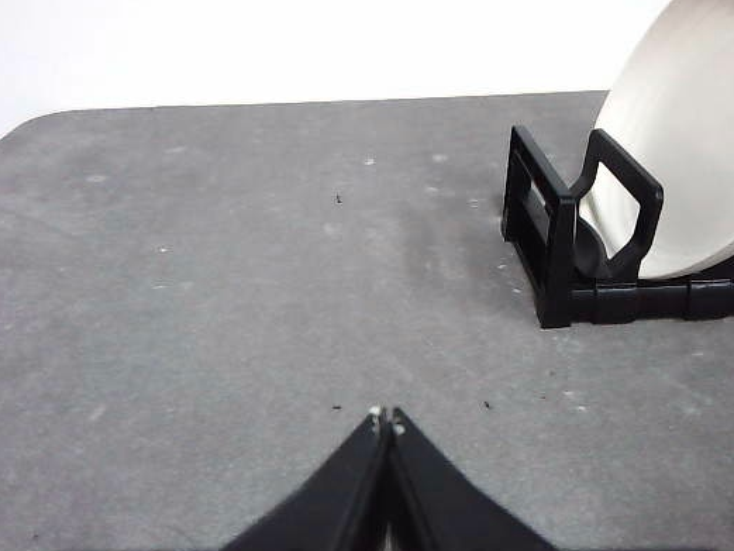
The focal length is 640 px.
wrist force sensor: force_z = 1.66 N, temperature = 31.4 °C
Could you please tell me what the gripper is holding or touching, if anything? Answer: Nothing that can be seen.
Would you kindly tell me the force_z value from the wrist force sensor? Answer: 1.66 N
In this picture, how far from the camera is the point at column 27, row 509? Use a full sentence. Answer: Seen from the camera, the point at column 27, row 509 lies at a depth of 0.266m.
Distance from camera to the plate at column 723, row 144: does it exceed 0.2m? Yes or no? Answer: yes
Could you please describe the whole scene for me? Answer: A worn grey surface with small specks and scuffs stretches out in front of a bright white background. On the right, a black rack holds a large off-white plate that is partly out of view. The dark tips of a gripper point in from the bottom edge.
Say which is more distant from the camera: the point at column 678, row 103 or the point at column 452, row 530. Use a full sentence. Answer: Seen from the camera, of the point at column 678, row 103 and the point at column 452, row 530 the further one is the point at column 678, row 103.
